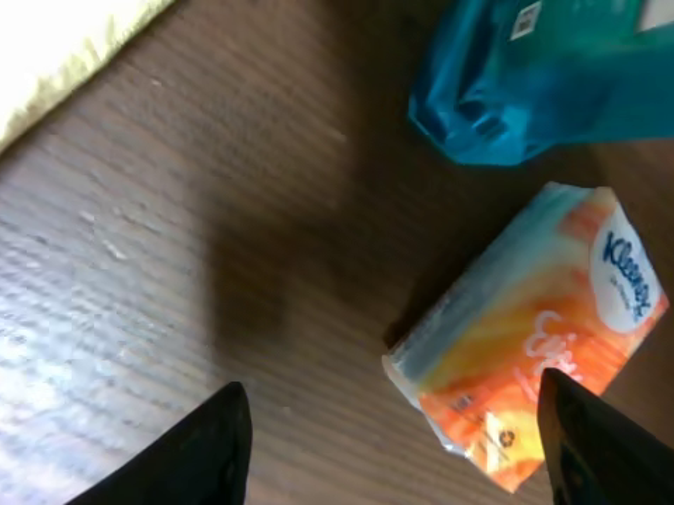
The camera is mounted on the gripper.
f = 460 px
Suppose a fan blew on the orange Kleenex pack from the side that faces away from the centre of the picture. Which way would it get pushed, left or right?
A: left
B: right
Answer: A
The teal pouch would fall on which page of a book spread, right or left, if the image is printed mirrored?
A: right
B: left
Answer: B
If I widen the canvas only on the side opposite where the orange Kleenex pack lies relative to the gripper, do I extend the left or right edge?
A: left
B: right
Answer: A
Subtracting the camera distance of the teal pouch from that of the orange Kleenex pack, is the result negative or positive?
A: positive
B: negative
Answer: A
